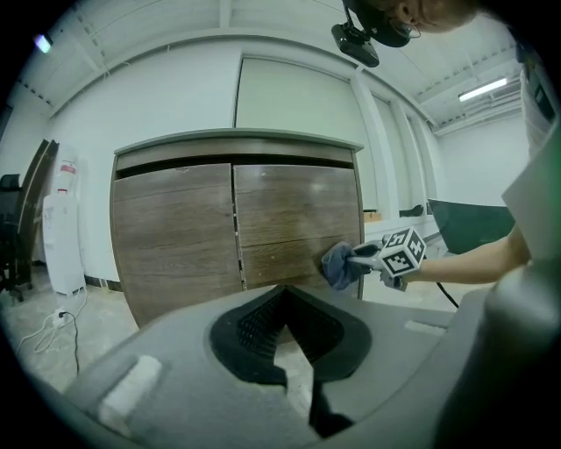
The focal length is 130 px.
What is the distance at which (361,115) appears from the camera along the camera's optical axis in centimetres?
124.3

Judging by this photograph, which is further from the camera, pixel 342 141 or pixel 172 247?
pixel 342 141

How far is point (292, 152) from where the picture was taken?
33.0 centimetres

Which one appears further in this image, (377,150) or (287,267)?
(377,150)

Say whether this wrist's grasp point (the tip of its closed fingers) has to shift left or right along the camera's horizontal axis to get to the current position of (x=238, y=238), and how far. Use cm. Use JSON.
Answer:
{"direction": "left", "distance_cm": 10.6}

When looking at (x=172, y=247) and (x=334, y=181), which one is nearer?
(x=172, y=247)

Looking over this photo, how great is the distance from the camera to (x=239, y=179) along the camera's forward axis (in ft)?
0.986

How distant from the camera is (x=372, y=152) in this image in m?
1.227

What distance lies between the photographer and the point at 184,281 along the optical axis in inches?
10.65

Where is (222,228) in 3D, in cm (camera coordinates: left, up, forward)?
(13.6, -1.6, 29.4)

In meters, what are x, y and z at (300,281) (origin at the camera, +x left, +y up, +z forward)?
(-0.053, -0.162, 0.340)

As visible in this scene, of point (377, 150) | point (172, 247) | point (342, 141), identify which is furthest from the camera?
point (377, 150)

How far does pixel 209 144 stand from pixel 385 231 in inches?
57.04

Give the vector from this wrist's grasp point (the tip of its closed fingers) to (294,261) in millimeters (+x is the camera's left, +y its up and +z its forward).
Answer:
(-30, -51, 225)

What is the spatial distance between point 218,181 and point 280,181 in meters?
0.149

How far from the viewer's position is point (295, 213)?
334mm

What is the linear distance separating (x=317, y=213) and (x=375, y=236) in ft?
3.382

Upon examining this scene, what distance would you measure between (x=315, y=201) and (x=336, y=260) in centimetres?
17.0

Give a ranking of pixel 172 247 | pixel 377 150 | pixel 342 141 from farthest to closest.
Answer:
pixel 377 150, pixel 342 141, pixel 172 247

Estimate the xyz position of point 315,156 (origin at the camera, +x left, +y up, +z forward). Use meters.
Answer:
(-0.098, 0.185, 0.345)

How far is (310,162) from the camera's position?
35.1 centimetres

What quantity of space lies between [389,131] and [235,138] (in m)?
2.326

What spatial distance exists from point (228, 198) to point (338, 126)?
1.484m

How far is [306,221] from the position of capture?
1.117 ft

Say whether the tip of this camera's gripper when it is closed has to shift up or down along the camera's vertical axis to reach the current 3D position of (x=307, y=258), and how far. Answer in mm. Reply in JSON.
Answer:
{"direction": "down", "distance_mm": 44}

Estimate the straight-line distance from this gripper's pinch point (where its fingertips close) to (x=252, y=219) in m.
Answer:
0.220

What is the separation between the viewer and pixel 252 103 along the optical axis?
3.159 ft
